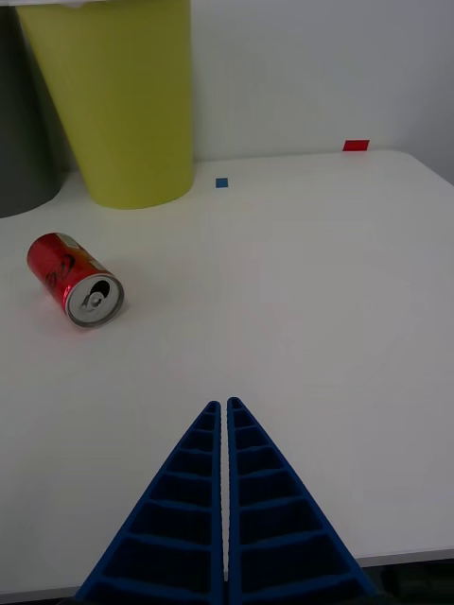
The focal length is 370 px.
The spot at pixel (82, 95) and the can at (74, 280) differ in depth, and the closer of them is the can at (74, 280).
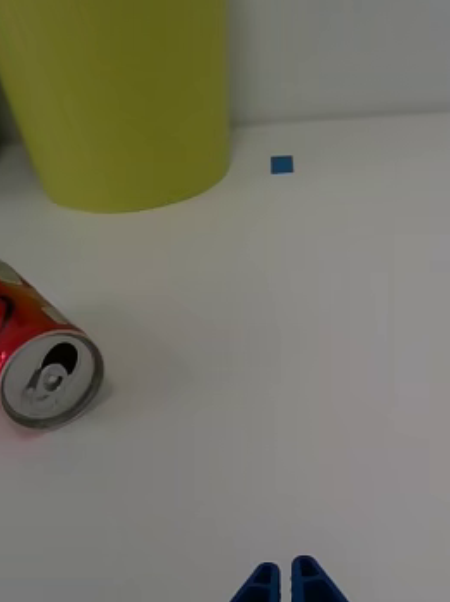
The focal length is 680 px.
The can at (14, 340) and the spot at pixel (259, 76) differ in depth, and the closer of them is the can at (14, 340).
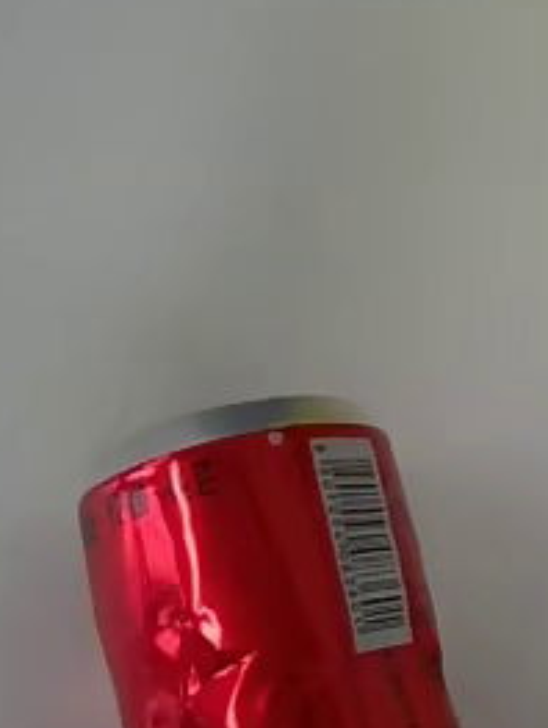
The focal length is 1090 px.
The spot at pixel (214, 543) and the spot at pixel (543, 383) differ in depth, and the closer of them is the spot at pixel (214, 543).
